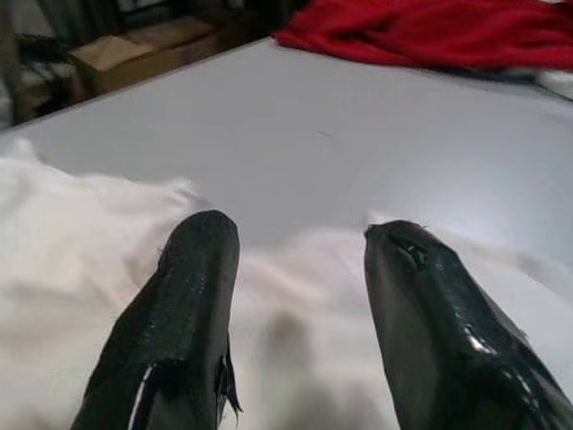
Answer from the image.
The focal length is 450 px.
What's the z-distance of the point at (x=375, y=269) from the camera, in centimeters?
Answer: About 9.6 centimeters
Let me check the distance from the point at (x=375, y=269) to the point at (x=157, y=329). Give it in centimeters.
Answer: About 5.0 centimeters
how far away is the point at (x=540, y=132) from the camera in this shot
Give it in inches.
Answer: About 14.4 inches
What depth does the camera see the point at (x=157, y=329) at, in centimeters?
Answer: About 6.1 centimeters
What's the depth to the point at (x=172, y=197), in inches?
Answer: About 12.6 inches
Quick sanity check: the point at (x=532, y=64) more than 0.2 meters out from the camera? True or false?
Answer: True
